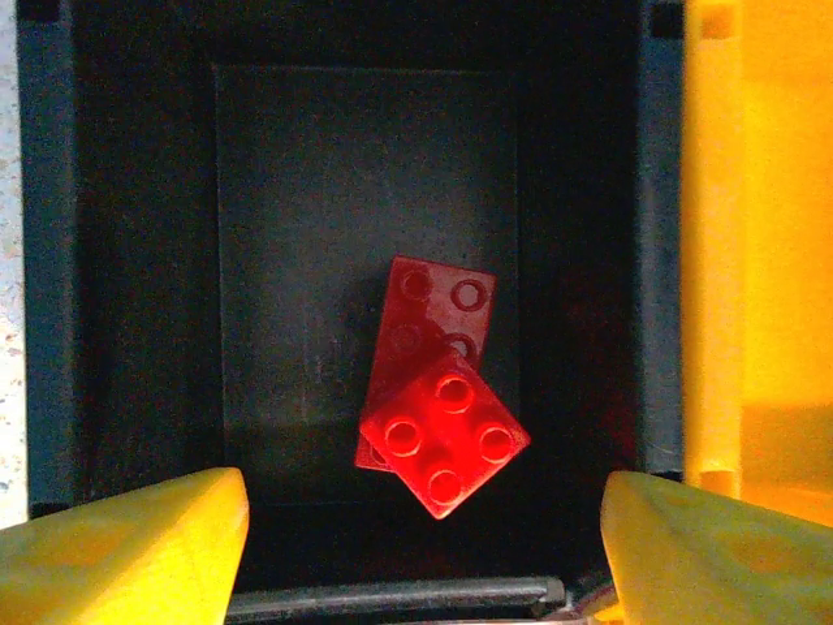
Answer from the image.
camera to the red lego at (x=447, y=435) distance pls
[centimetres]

Its depth is about 12.4 centimetres.

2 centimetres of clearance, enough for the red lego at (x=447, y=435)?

No.

